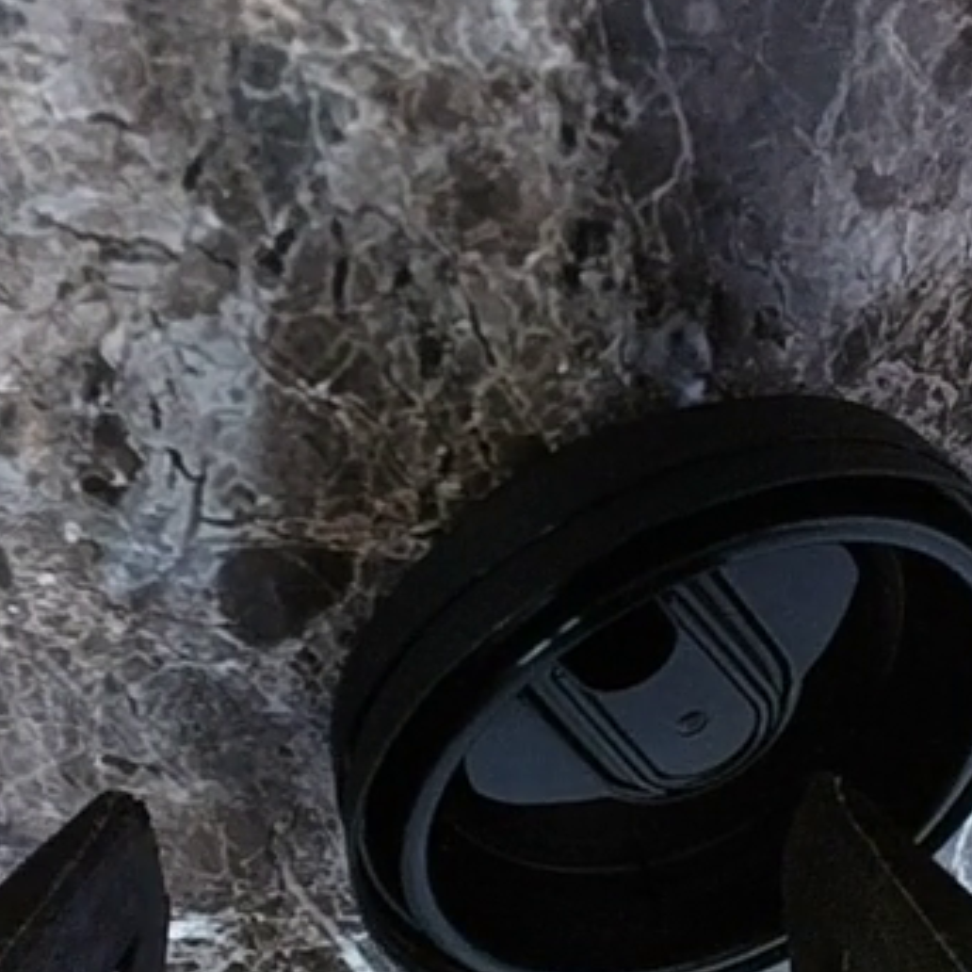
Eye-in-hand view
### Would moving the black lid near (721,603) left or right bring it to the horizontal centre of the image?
left

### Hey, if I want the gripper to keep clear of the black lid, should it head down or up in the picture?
down

